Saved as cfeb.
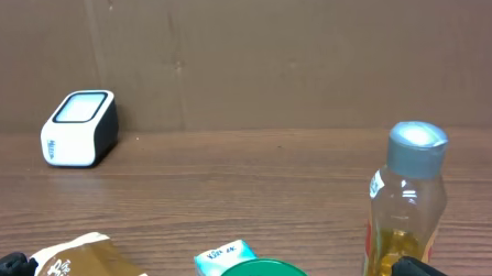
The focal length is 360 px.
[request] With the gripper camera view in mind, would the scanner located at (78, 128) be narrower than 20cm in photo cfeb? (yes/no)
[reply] yes
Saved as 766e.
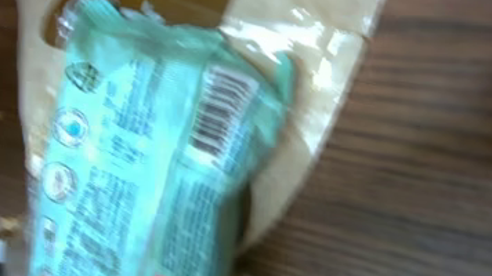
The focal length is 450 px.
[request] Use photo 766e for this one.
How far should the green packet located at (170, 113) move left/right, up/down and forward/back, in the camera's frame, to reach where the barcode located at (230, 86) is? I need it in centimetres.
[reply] right by 1.8cm, up by 0.8cm, back by 0.4cm
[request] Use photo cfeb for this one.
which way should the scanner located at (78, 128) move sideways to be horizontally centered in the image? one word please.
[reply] right
